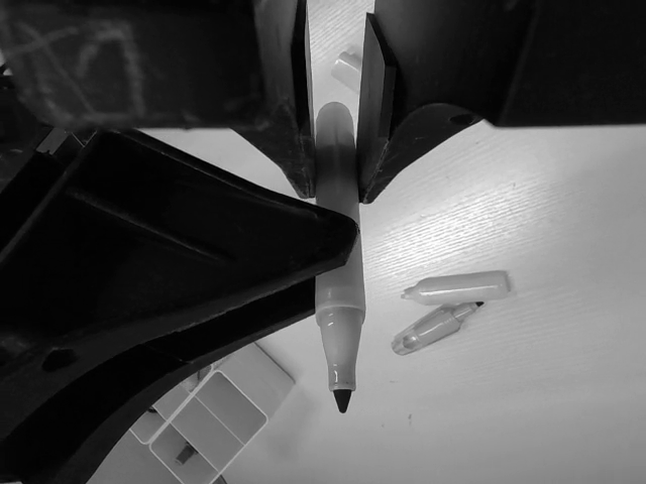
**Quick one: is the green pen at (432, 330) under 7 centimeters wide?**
Yes

